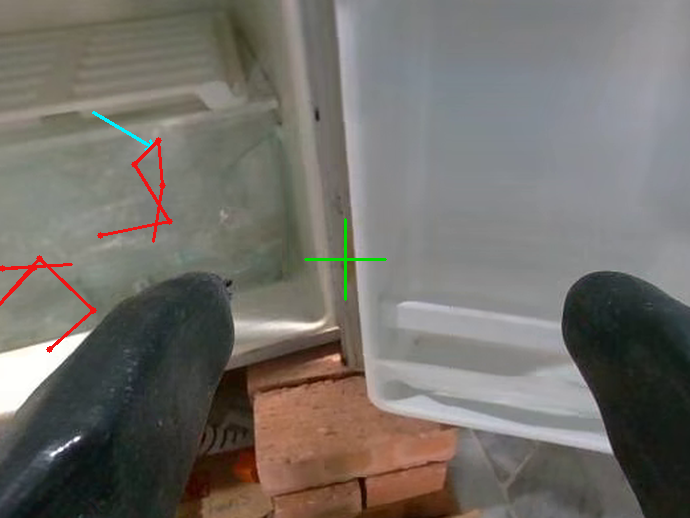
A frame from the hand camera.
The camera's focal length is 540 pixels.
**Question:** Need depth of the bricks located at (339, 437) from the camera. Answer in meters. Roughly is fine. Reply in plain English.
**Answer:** Looking through the camera, the bricks located at (339, 437) is about 0.55 m away.

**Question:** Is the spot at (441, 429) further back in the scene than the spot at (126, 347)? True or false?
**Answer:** True.

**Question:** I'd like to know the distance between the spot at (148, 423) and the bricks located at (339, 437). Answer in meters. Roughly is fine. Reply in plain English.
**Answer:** From the spot at (148, 423) to the bricks located at (339, 437) it is 0.51 m.

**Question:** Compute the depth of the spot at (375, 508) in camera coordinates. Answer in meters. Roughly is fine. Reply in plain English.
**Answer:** From the lens, the spot at (375, 508) is about 0.61 m away.

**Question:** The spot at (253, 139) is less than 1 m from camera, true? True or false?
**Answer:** True.

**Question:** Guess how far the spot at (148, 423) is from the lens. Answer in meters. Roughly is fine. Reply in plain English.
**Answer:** From the lens, the spot at (148, 423) is about 0.07 m away.

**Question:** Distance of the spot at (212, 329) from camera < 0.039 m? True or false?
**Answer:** False.

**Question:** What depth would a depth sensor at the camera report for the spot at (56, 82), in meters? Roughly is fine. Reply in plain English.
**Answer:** Along the camera's viewing axis, the spot at (56, 82) is 0.50 m out.

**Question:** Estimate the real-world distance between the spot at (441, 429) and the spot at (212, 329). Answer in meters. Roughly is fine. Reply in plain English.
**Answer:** The spot at (212, 329) lies at a distance from the spot at (441, 429) of about 0.50 m.

